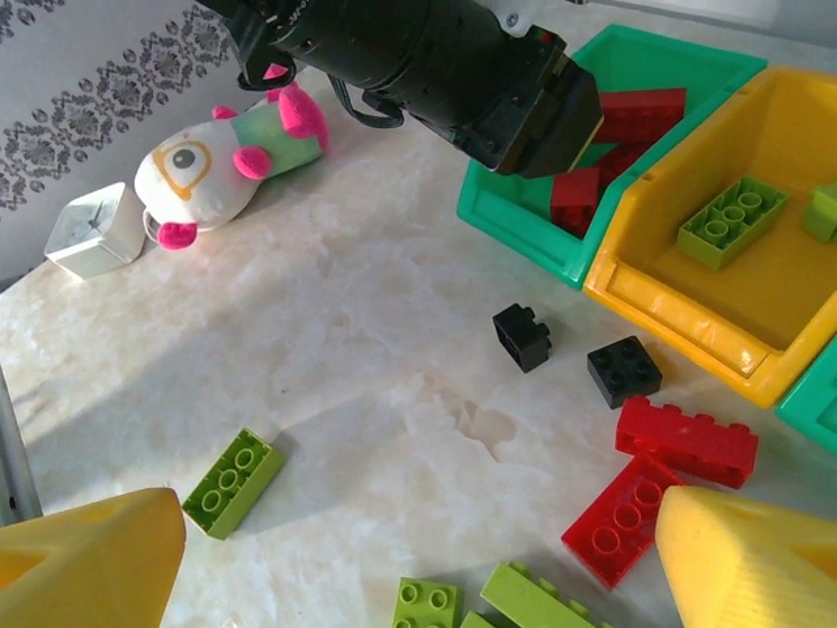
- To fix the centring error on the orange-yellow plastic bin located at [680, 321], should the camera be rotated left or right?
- right
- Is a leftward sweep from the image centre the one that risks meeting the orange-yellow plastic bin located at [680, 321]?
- no
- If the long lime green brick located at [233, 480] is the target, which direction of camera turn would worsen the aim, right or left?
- right
